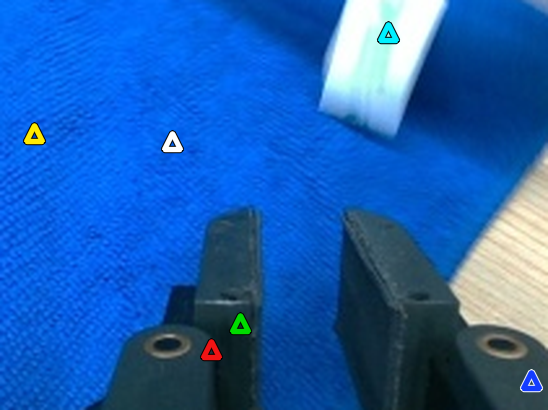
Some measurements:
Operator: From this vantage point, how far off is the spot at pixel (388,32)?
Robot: 5.5 in
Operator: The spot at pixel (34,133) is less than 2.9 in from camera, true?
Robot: no
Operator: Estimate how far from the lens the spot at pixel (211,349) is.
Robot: 2.7 in
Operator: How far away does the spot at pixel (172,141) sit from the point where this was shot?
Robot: 5.7 in
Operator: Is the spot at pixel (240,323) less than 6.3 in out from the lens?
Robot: yes
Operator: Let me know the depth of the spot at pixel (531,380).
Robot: 2.4 in
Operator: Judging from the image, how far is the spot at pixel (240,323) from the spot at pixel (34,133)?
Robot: 3.9 in
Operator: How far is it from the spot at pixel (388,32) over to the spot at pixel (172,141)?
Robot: 2.4 in
